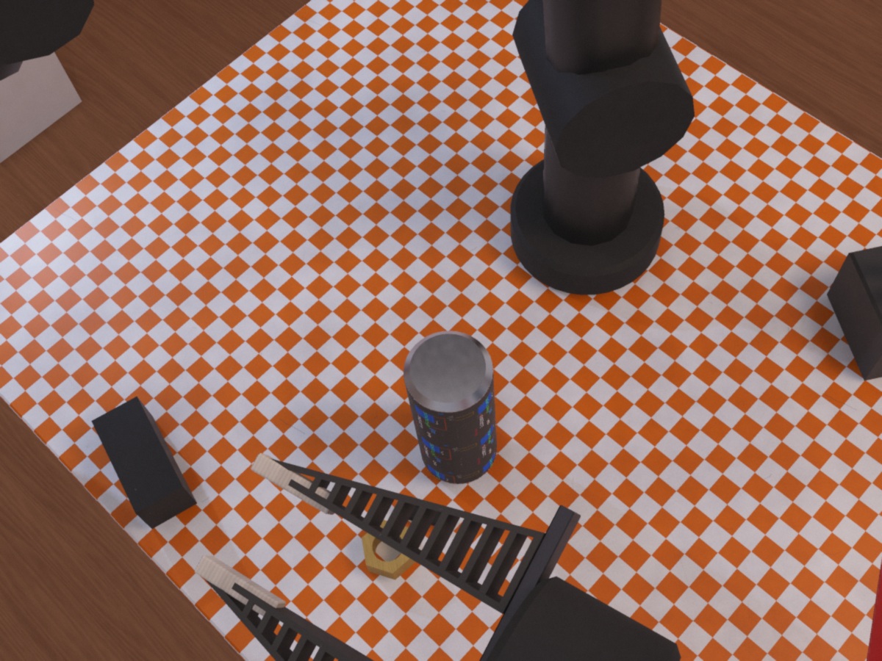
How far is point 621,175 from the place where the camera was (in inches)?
27.54

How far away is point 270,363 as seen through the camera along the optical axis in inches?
30.74

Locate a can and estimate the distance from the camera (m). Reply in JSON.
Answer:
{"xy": [453, 405], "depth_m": 0.611}

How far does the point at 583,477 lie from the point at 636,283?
6.29 inches

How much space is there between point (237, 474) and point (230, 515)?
0.098 feet

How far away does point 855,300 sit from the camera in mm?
728

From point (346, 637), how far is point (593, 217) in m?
0.33

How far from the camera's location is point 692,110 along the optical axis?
0.63 m

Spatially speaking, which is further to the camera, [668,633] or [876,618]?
[668,633]

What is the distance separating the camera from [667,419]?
0.74 metres

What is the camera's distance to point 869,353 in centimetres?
72.4

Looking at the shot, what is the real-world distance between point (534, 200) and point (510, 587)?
45.4cm

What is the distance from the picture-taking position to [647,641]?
36.2cm

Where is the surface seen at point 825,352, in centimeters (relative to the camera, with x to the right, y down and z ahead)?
(27.4, 1.5, 75.6)

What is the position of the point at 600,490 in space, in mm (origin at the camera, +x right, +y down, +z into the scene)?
(108, 109, 720)

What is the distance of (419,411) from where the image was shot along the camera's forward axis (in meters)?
0.63

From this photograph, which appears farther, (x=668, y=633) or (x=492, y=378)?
(x=668, y=633)

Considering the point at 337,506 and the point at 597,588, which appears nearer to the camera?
the point at 337,506
